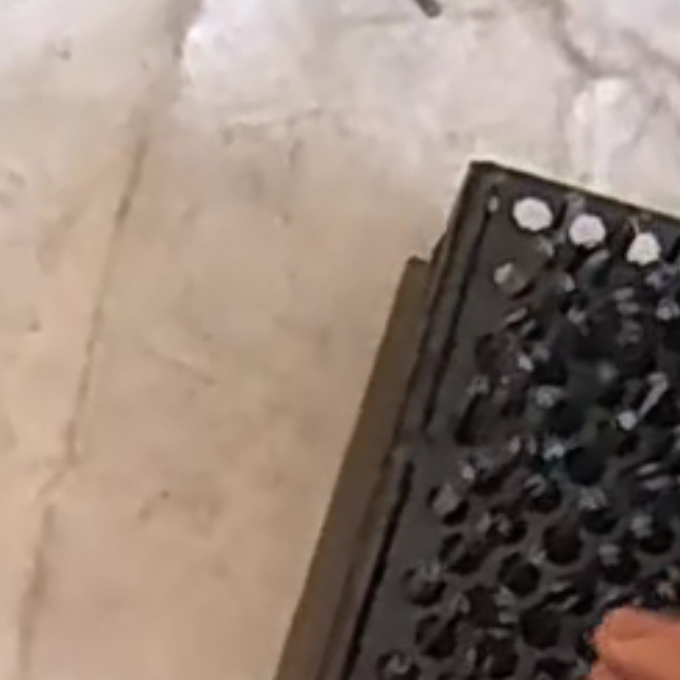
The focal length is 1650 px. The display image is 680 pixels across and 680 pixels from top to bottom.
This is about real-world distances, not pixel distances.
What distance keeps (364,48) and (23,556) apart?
16.5 centimetres

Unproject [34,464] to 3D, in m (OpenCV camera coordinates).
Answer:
(-0.071, 0.029, 0.378)

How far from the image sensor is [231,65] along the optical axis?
0.431 meters

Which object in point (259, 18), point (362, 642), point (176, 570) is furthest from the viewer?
point (259, 18)

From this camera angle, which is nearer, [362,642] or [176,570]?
[362,642]

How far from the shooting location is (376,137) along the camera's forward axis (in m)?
0.432

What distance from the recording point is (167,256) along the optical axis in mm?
405

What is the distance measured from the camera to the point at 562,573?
32.2 cm

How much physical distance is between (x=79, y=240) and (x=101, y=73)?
49 millimetres

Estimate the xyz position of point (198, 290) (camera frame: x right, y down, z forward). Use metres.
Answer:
(-0.035, -0.012, 0.404)

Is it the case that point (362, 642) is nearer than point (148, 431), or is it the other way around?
point (362, 642)

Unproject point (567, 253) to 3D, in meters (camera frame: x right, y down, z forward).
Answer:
(0.045, -0.017, 0.338)

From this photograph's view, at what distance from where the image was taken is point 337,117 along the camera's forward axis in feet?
1.421

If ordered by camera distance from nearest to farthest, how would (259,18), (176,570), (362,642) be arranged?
(362,642), (176,570), (259,18)

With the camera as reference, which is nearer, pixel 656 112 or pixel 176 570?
pixel 176 570

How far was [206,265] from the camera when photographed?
407 millimetres

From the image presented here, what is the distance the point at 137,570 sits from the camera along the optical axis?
0.373m

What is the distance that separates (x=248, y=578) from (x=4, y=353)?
80 millimetres

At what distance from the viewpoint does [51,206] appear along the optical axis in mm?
406

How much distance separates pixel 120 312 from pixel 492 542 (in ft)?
0.402

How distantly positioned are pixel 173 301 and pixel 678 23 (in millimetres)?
160

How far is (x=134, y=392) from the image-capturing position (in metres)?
0.390

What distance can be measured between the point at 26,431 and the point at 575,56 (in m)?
0.178
